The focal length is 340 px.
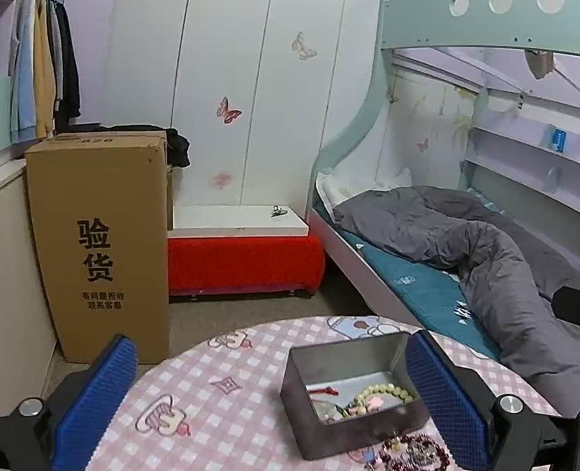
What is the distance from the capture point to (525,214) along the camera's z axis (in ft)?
5.64

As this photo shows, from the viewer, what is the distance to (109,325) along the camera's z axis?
1.06 metres

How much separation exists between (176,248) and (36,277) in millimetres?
618

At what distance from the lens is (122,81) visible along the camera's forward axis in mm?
1332

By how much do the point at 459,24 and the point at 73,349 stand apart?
1.99m

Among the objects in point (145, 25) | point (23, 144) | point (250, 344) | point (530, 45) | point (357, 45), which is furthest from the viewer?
point (357, 45)

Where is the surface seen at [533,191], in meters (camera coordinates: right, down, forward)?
(1.466, -0.267, 1.643)

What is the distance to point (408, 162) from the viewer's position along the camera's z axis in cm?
200.2

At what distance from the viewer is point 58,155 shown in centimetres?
77.7

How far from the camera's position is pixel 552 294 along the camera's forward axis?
3.295 feet

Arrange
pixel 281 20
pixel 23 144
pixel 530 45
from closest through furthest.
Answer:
pixel 530 45 → pixel 23 144 → pixel 281 20

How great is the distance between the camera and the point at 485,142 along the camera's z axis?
197.6 centimetres

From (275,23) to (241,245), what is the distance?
1102 mm

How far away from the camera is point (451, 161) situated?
2.10m

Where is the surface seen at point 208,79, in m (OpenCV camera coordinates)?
(-0.384, -0.750, 1.473)

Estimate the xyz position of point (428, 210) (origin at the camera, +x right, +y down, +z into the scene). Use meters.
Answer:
(0.681, -0.123, 1.571)

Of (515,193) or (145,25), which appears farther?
(515,193)

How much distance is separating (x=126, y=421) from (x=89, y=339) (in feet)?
3.27

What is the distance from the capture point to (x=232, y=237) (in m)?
1.49

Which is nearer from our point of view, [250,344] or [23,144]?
[250,344]

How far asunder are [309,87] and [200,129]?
1.949ft

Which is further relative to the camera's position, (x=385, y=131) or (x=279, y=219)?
(x=385, y=131)

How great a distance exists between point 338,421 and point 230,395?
0.13m
